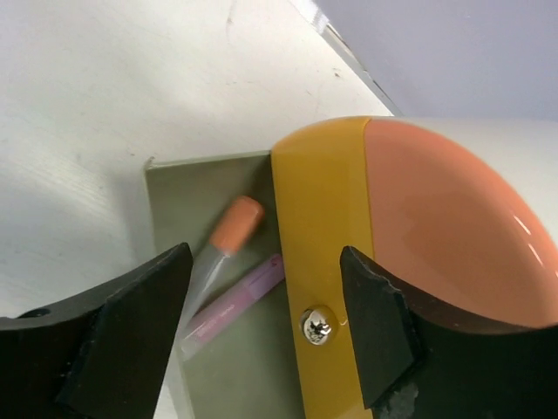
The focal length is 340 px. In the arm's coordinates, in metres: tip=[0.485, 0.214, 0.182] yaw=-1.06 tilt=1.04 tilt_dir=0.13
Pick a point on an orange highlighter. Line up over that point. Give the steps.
Orange highlighter: pixel (242, 216)
Going straight down, the gripper lands at: (167, 239)
Gap right in the picture ≈ 0.036 m
Gap up in the picture ≈ 0.019 m
Picture right, in the arm's axes = (cos(yaw), sin(yaw)) = (cos(-1.06), sin(-1.06)) = (0.489, -0.872)
Picture up, in the arm's axes = (-sin(yaw), cos(yaw)) = (0.872, 0.489)
Move = gap right × picture right + gap up × picture up = 0.036 × (0.489, -0.872) + 0.019 × (0.872, 0.489) = (0.034, -0.022) m
Target = tip + move = (0.485, 0.214) + (0.034, -0.022) = (0.519, 0.192) m
Distance to move = √(0.034² + (-0.022)²) = 0.040 m
Lined up already (within 0.02 m)? 0.040 ≥ 0.02, so no
